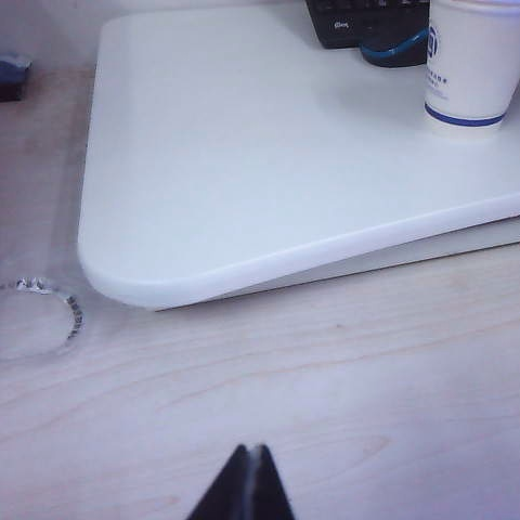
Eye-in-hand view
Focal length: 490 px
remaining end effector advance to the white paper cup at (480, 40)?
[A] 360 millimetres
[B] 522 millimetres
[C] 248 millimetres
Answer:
C
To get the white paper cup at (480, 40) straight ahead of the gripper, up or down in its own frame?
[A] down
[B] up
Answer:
B
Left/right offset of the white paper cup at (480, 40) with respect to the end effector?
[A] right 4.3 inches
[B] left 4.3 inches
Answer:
A
